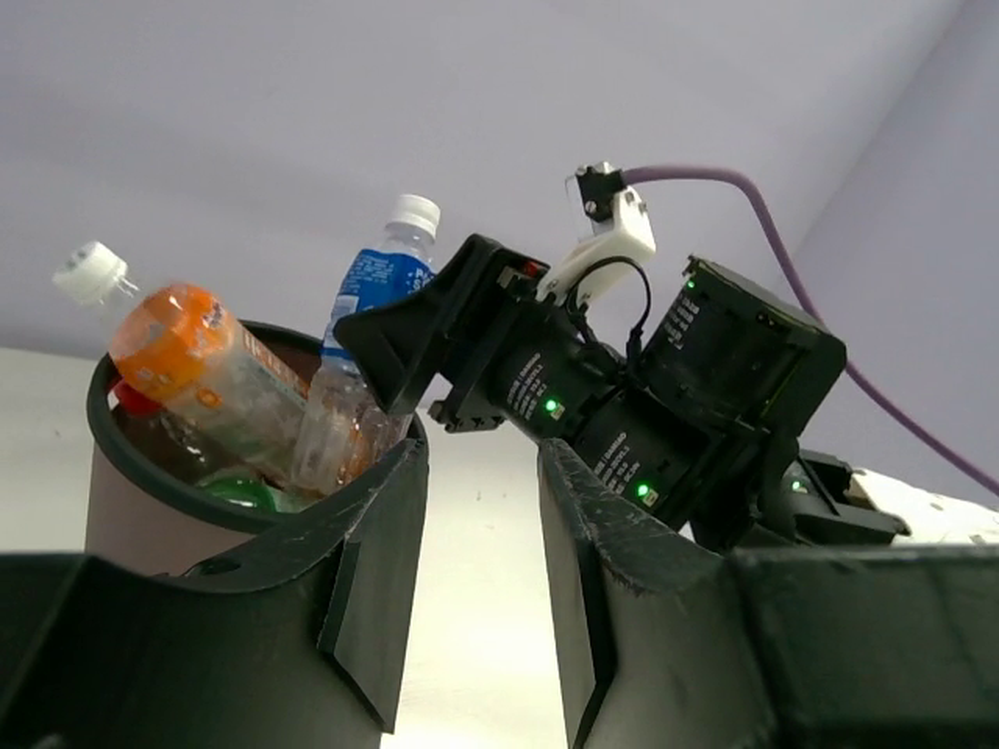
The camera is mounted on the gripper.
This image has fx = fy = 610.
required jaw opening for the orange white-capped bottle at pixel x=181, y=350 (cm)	6.2
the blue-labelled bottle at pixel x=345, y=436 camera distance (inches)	14.3
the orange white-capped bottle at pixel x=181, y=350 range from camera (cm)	31.6
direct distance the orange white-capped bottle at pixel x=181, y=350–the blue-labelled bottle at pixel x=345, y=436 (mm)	100
